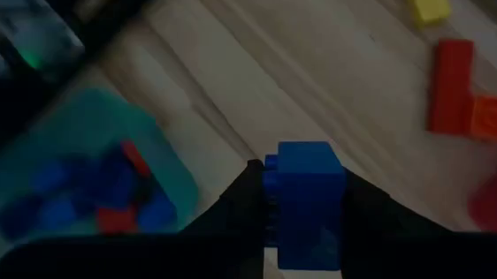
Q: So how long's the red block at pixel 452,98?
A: Approximately 7.5 cm.
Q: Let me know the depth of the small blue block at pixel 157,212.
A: Approximately 22.2 cm.
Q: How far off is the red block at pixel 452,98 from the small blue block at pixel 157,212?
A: Approximately 25.0 cm.
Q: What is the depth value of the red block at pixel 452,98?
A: Approximately 22.7 cm.
